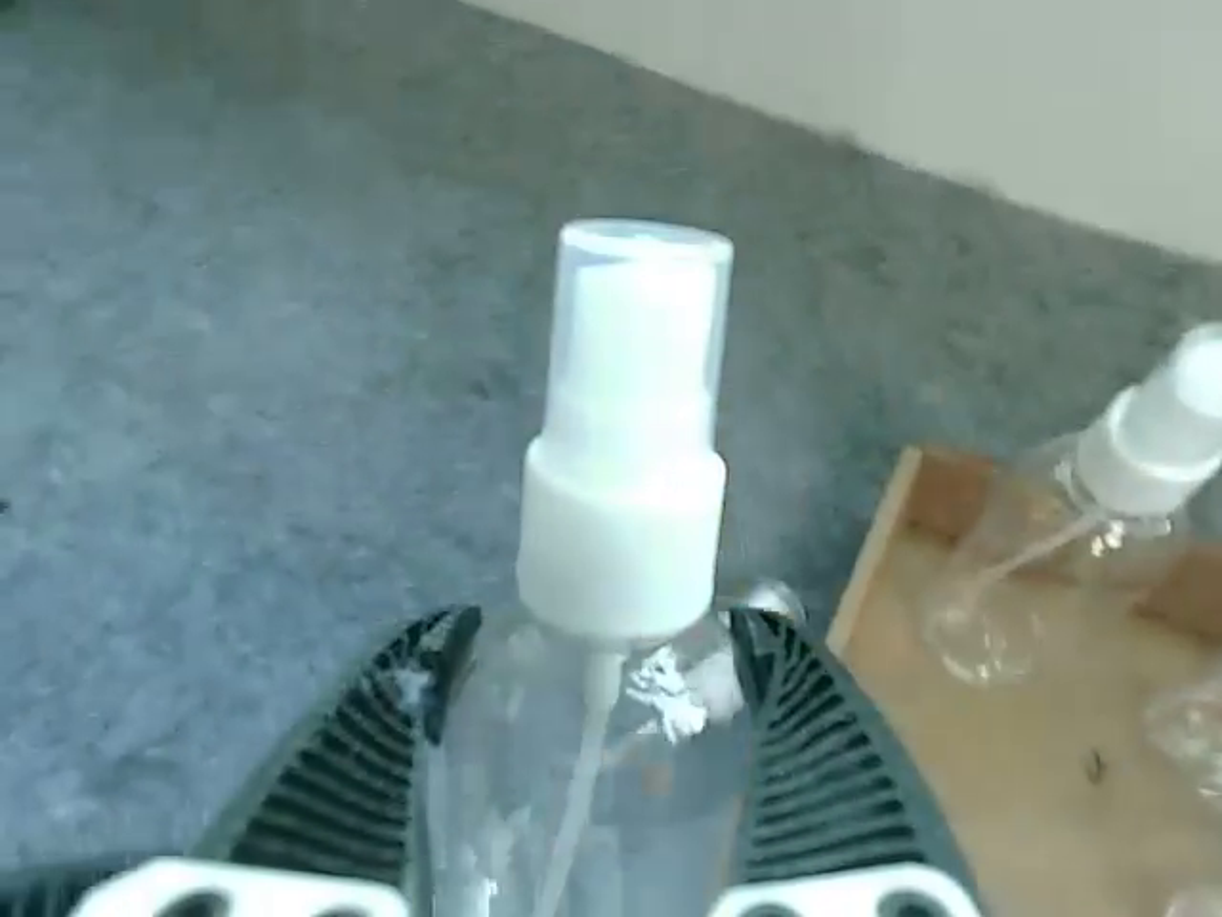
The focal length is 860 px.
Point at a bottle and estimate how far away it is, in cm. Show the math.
Location: (1083, 511)
Edges: (1044, 445), (1149, 589)
Span in pixels = √((1149 - 1044)² + (589 - 445)²) = 178 px
Real span ≈ 4.1 cm
Distance = focal length · real span / span in pixels = 860 · 4.1 / 178 = 19.8 cm
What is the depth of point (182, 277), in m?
0.371
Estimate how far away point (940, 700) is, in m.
0.259
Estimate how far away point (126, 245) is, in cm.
38.3
